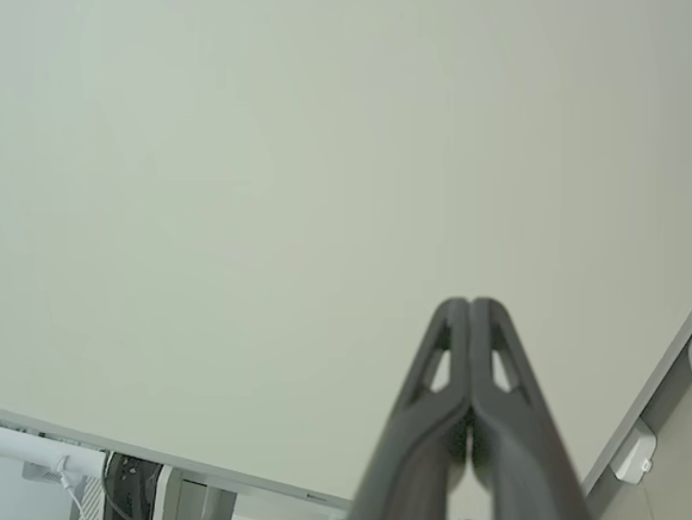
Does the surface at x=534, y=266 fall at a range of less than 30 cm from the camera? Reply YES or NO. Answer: NO
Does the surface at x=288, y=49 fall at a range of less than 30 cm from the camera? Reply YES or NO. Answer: NO
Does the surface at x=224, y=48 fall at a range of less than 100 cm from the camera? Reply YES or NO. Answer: YES
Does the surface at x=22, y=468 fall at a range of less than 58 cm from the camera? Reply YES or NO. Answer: NO
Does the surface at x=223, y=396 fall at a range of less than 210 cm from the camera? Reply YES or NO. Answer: YES
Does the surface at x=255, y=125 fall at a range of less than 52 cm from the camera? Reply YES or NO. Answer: NO
